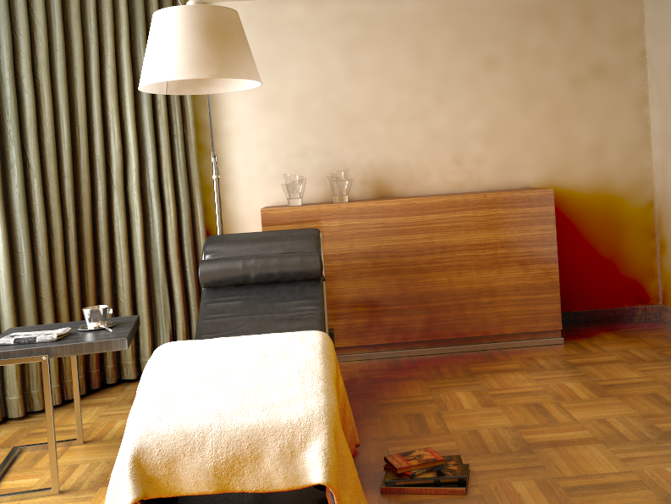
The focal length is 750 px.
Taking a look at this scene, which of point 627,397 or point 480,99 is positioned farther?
point 480,99

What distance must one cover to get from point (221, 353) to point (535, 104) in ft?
9.67

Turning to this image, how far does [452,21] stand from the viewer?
455 centimetres

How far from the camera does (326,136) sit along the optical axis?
15.1ft

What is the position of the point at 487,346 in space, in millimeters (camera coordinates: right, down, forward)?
(875, 536, 4310)

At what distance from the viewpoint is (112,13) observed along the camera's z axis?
399 cm

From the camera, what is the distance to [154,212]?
421 centimetres

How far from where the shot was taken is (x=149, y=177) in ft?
13.7

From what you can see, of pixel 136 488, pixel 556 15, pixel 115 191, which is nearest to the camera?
pixel 136 488

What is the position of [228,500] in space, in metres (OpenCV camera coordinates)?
(-0.35, 0.82, 2.56)

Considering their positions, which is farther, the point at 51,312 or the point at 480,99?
the point at 480,99

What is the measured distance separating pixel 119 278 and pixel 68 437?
1027mm

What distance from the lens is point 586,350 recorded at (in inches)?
163

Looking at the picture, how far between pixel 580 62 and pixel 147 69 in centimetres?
300

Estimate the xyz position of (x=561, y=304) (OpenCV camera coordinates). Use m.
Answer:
(1.43, 0.33, 4.73)

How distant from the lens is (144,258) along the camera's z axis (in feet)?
13.7

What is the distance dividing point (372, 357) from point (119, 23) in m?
2.32

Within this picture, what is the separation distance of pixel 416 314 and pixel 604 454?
5.61ft

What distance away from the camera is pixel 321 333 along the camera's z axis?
2620 mm

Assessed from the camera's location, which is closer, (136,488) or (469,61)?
(136,488)

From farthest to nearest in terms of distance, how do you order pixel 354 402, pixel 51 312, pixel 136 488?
pixel 51 312
pixel 354 402
pixel 136 488

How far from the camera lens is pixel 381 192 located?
464 cm

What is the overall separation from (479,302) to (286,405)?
226cm
